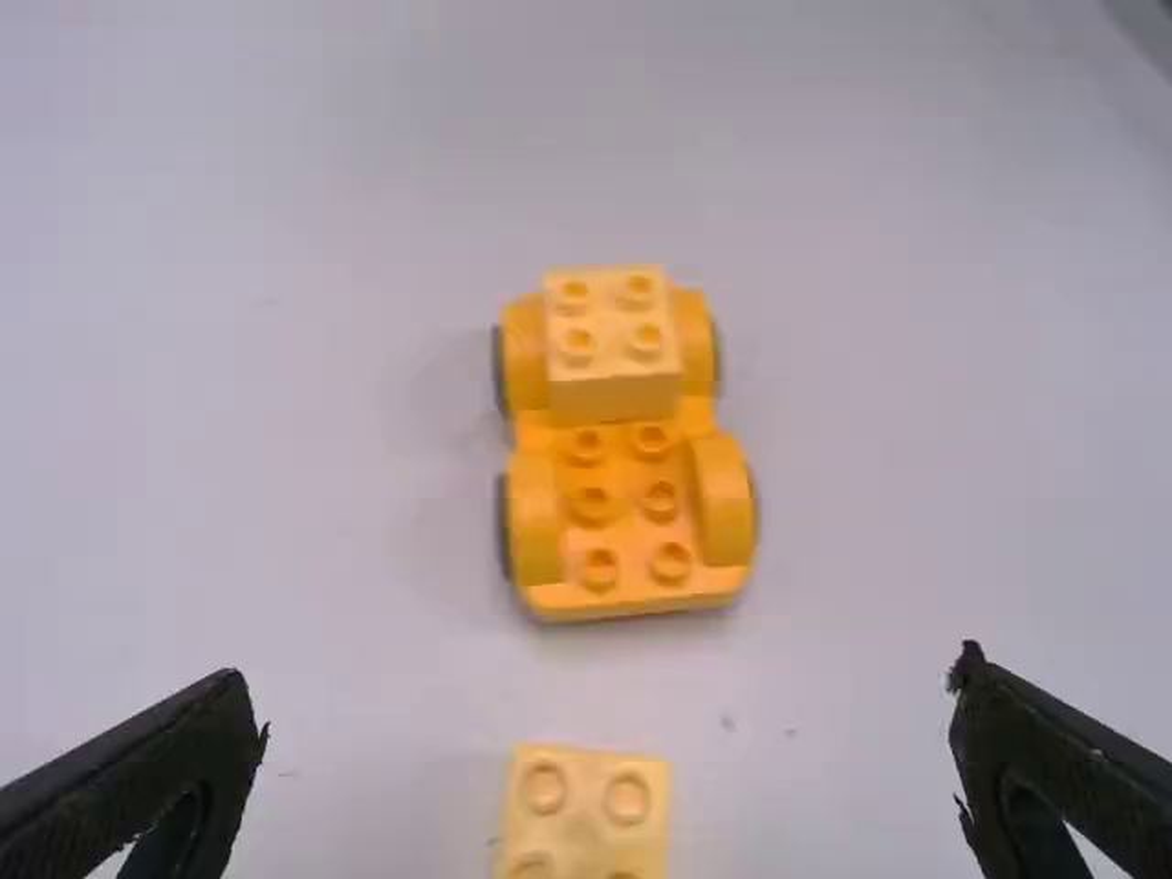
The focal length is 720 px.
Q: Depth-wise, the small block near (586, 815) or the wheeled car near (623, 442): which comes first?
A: the small block
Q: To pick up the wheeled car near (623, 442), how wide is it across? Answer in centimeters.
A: 5.5 centimeters
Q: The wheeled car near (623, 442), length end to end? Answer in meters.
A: 0.088 meters
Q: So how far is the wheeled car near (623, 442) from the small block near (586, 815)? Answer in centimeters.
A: 8.4 centimeters
